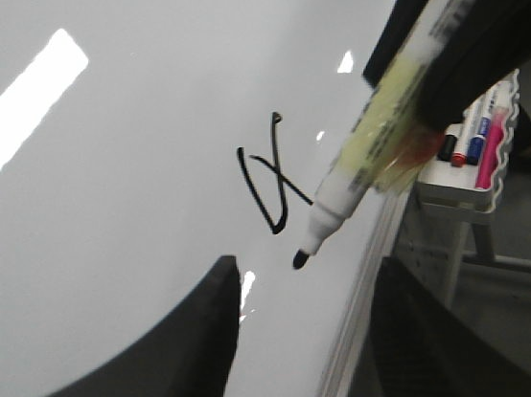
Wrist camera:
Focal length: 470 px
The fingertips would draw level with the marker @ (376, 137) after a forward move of 5.7 cm.
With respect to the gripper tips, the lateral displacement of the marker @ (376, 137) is 2.5 cm to the right.
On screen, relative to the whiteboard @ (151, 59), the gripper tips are lower.
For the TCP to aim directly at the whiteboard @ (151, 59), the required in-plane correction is 10.6 cm to the left and 1.8 cm up.
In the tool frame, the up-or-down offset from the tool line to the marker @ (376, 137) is 2.1 cm up.
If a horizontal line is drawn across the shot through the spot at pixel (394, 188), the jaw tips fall below it.
